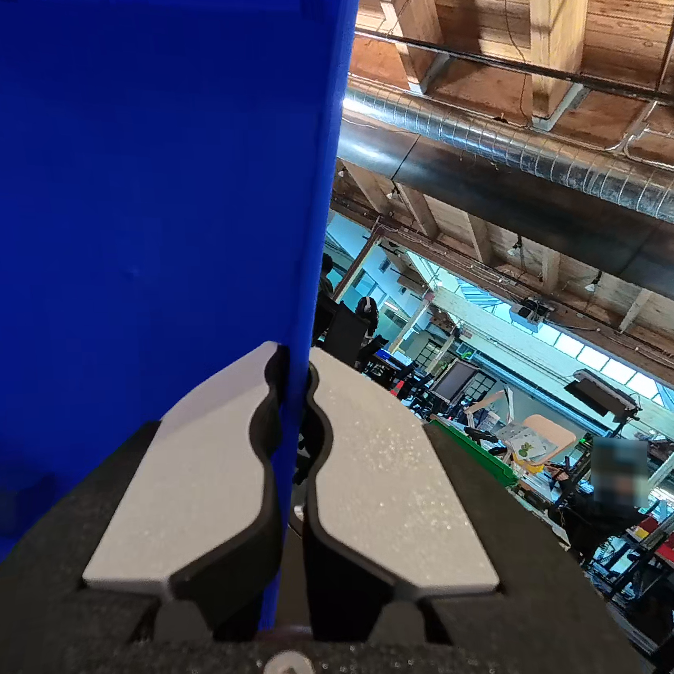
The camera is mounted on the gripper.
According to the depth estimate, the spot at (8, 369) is 20.1 centimetres from the camera.
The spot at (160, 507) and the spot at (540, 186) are 444.3 centimetres apart.
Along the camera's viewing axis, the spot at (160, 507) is 6.9 centimetres out.
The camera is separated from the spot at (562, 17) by 306.4 centimetres.
